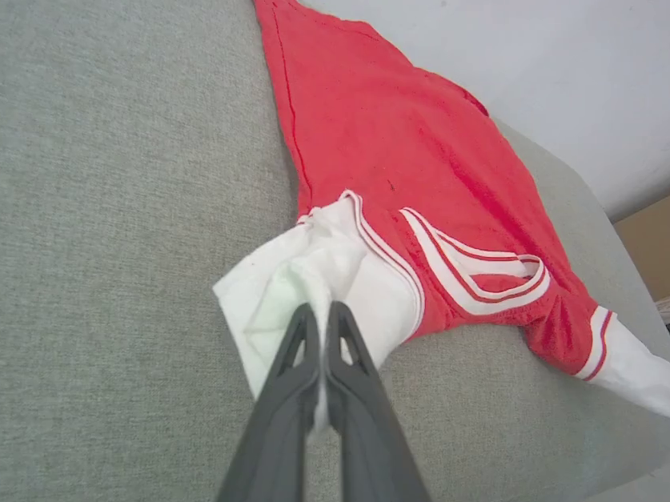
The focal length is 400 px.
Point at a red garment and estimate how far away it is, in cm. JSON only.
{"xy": [397, 144], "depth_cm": 31.3}
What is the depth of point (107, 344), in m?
0.164
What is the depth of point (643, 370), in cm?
30.6
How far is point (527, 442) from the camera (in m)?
0.298
